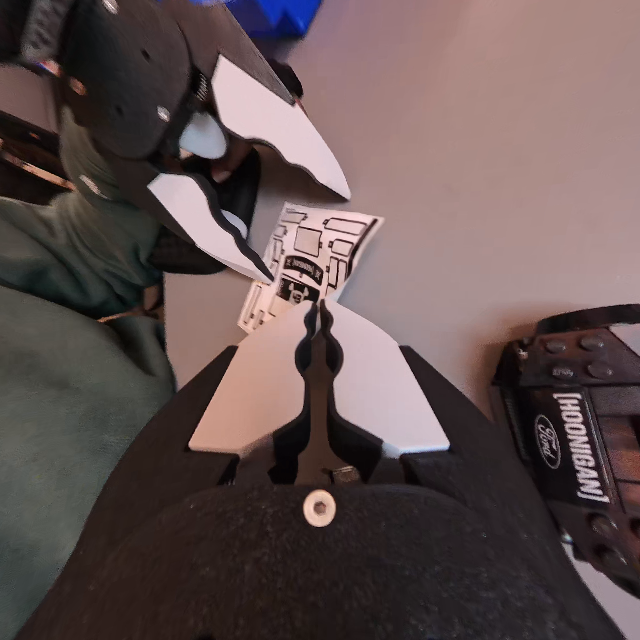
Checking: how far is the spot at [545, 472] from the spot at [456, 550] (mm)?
60
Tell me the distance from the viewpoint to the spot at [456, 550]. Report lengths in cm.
4.4
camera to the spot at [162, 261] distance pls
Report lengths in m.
0.285
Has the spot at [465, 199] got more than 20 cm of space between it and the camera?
No
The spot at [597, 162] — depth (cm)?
10.6
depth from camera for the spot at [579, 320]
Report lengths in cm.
8.5
